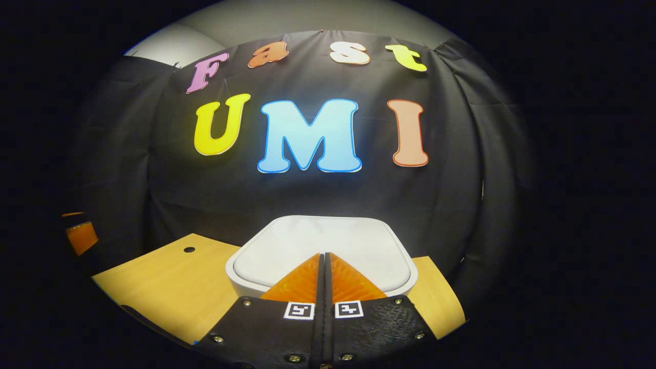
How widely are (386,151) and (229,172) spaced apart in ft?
1.982

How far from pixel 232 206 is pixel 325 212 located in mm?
378

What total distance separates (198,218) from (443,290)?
105.8cm

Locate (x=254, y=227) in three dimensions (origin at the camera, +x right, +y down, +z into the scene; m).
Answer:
(-0.283, 0.177, 0.591)

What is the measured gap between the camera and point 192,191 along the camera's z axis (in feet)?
1.930

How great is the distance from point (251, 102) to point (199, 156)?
14.01 inches

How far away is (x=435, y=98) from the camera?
0.507 m

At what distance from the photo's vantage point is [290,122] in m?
0.532

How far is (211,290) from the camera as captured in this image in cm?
29.6

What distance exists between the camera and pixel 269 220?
1.920ft

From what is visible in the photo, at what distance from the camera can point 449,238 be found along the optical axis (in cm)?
57.3

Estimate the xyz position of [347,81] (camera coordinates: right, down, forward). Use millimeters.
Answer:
(83, -480, 517)

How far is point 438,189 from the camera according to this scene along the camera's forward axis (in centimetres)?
55.6

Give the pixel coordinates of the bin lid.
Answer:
(320, 246)

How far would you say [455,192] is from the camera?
0.548m
